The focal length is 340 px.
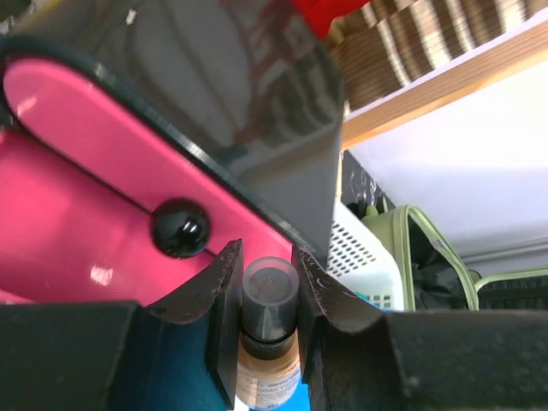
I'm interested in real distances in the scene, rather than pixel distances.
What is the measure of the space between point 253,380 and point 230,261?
47 millimetres

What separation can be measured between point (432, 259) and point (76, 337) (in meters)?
0.781

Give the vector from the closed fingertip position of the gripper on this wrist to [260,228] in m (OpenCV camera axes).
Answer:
(-0.006, -0.009, 0.026)

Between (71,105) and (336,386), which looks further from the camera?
(71,105)

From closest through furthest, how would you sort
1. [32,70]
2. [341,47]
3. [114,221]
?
[32,70] → [114,221] → [341,47]

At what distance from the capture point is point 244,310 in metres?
0.110

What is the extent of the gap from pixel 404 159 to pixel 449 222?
269mm

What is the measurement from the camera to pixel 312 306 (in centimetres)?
8.5

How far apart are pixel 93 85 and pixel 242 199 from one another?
0.077m

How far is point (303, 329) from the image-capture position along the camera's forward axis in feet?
0.347

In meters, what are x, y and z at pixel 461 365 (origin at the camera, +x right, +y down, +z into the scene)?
(0.017, 0.015, 0.031)

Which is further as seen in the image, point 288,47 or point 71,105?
point 288,47

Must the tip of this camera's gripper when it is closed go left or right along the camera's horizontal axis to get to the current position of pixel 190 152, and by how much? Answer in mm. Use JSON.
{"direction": "left", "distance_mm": 34}

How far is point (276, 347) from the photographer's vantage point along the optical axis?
0.376ft

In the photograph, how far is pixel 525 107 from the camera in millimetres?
568

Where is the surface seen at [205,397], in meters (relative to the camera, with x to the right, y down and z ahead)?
(-0.015, 0.040, 0.070)

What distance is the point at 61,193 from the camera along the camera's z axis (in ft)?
0.641

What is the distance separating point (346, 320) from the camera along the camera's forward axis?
67mm

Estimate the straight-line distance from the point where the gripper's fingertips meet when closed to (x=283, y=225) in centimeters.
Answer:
2.9

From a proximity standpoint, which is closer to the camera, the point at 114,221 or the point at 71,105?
the point at 71,105

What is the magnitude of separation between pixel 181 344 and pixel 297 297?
66 millimetres

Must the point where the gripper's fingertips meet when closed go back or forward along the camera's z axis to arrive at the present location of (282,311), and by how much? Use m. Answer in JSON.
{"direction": "back", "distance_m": 0.044}

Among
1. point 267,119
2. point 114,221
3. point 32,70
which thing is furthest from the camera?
point 114,221

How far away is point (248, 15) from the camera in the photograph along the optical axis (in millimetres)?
203

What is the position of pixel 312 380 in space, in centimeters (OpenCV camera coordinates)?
(1.0, 4.5, 8.7)

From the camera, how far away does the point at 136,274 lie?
21.9 cm

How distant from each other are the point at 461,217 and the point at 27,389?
94.9 centimetres
